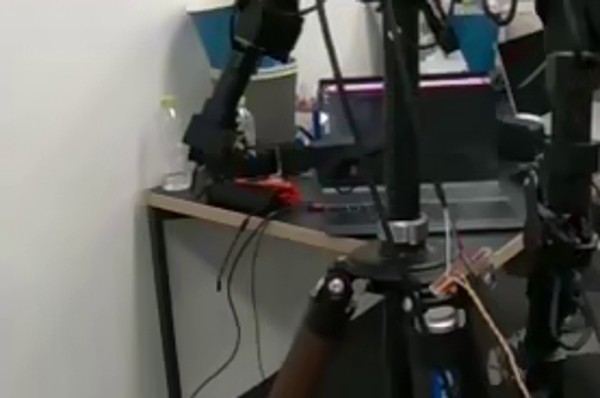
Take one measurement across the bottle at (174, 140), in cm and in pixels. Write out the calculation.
Actual size ≈ 20.6 cm
Opposite edges: (174, 96), (174, 189)
Apparent size = 189 - 96 = 93 px
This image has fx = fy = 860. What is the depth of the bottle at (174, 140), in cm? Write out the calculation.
Depth = focal length * actual size / apparent size = 860 * 20.6 / 93 = 190.5 cm
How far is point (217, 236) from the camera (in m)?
2.08
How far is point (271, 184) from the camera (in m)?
1.67
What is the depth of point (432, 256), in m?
0.74
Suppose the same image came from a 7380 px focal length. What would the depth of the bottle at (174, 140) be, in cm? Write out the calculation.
Depth = focal length * actual size / apparent size = 7380 * 20.6 / 93 = 1634.7 cm
